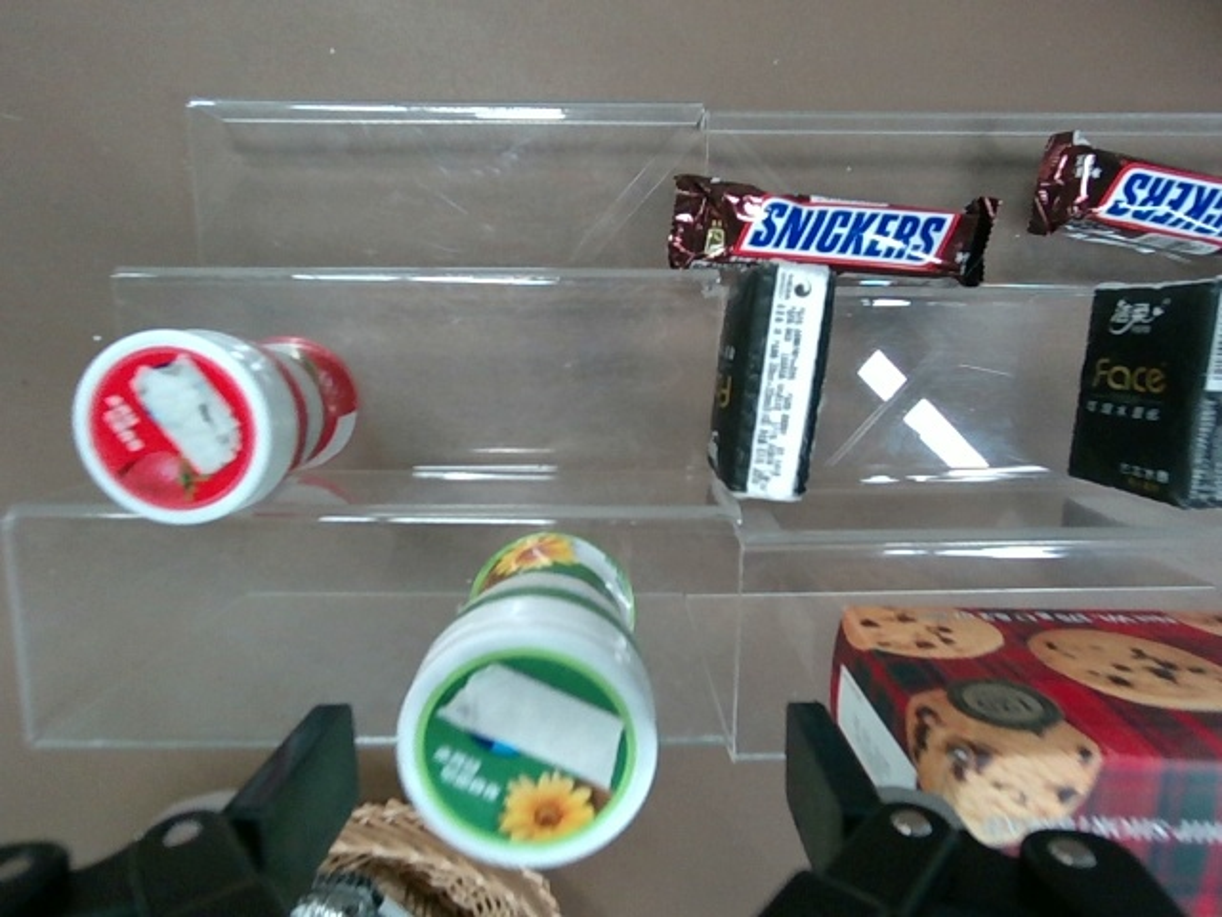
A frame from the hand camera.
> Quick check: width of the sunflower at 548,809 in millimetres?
Approximately 18 mm.
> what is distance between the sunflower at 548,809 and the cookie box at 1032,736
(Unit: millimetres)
Approximately 108 mm.
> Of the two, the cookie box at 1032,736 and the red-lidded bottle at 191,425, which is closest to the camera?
The cookie box.
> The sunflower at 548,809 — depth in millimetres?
Approximately 155 mm.
